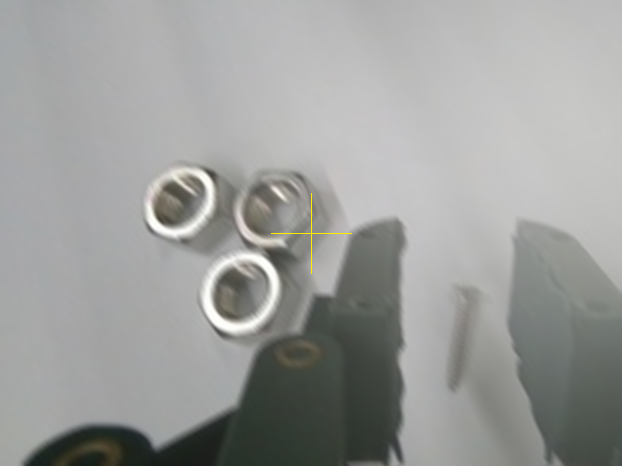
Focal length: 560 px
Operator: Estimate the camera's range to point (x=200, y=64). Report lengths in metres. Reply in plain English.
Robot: From the look of it, point (x=200, y=64) is 0.182 m from the camera.
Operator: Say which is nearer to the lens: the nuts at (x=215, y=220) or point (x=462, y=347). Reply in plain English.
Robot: Depth-wise, of the nuts at (x=215, y=220) and point (x=462, y=347), the nearer is point (x=462, y=347).
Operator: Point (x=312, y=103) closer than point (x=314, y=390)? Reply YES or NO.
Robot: NO
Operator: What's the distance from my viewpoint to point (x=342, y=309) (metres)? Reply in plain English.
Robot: The range from the camera to point (x=342, y=309) is 0.075 m.
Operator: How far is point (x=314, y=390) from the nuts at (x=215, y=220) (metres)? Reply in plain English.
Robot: Taking depth into account, point (x=314, y=390) and the nuts at (x=215, y=220) are 0.091 m apart.
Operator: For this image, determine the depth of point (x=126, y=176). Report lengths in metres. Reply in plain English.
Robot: Point (x=126, y=176) is at a depth of 0.177 m.
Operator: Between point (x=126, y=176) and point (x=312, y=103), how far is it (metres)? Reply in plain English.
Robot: The 3D distance between point (x=312, y=103) and point (x=126, y=176) comes to 0.060 m.
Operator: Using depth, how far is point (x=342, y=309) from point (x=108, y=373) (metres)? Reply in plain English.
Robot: Between point (x=342, y=309) and point (x=108, y=373), the distance is 0.104 m.
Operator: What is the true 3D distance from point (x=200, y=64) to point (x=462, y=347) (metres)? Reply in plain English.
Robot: Going straight from point (x=200, y=64) to point (x=462, y=347) covers 0.120 m.
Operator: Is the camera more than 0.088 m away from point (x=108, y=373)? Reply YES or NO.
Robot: YES
